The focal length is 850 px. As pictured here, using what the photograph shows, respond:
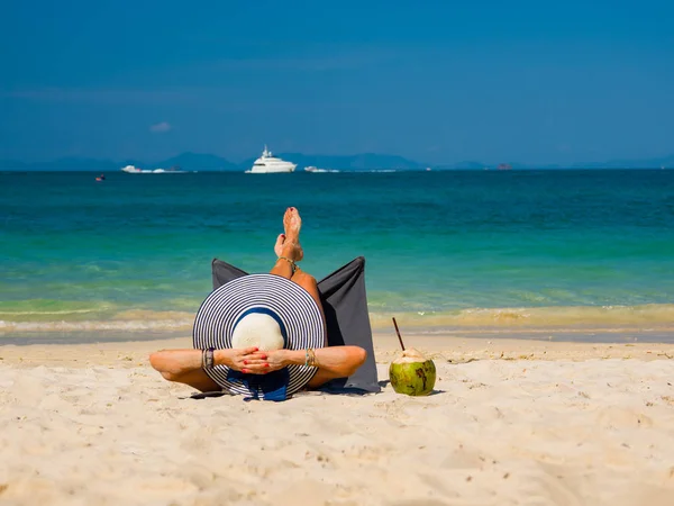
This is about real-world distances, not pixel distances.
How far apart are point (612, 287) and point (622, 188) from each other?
49365 mm

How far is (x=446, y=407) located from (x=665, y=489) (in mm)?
1330

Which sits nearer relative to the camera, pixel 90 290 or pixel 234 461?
pixel 234 461

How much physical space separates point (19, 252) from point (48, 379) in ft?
43.4

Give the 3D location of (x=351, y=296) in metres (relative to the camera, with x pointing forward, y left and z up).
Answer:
(5.46, -0.09, -0.28)

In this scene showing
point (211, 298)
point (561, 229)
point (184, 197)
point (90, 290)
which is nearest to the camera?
point (211, 298)

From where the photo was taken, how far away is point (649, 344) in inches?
316

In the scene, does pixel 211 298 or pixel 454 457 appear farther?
pixel 211 298

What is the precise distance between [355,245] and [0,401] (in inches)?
620

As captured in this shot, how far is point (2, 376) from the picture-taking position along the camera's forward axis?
564 cm

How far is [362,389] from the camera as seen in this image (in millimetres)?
5246

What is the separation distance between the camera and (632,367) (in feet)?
19.8

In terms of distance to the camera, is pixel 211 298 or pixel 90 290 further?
pixel 90 290

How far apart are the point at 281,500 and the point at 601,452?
1498mm

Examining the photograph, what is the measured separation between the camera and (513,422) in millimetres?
4246

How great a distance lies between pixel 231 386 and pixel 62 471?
1.46 metres

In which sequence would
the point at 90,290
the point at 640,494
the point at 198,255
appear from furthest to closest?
the point at 198,255, the point at 90,290, the point at 640,494

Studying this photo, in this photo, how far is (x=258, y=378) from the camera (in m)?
4.89

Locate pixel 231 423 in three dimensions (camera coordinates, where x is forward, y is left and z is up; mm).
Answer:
(4172, 515, -835)

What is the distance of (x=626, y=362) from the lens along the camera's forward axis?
6.30 m

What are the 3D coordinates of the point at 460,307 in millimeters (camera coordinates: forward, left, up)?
(10727, -1551, -687)

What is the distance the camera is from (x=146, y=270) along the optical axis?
14656mm

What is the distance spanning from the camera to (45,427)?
412cm
